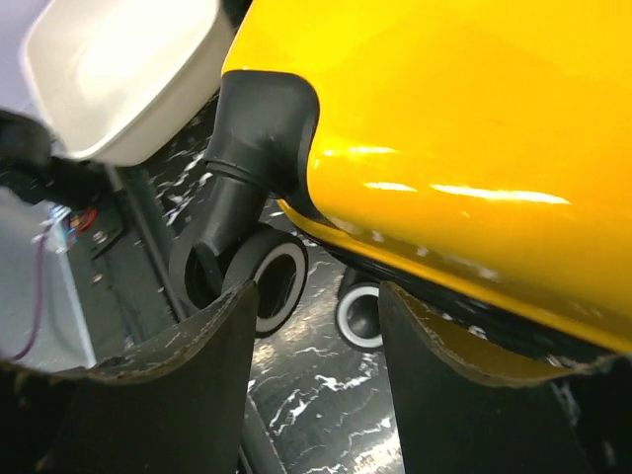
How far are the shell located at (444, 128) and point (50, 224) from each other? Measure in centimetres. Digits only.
62.9

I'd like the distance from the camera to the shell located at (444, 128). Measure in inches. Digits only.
5.1

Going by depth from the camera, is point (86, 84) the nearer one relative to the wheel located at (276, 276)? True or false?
false

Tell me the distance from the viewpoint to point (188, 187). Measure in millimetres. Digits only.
483

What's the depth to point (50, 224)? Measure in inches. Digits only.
22.6

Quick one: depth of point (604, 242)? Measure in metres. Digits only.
0.116

